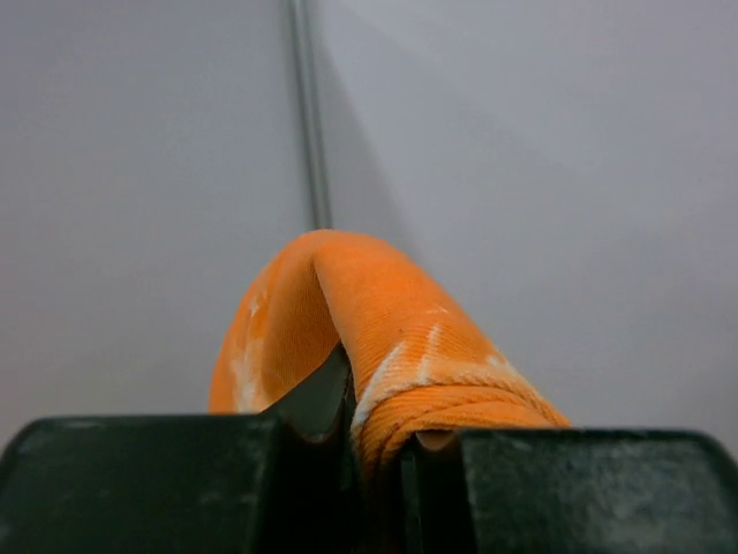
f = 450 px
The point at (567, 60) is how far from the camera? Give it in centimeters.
56.1 cm

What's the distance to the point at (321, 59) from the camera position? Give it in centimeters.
65.3 cm

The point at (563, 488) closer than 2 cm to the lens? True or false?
false

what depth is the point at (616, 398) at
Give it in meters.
0.675 m

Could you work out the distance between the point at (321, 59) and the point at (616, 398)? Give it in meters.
0.669 m

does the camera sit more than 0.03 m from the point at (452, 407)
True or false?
true

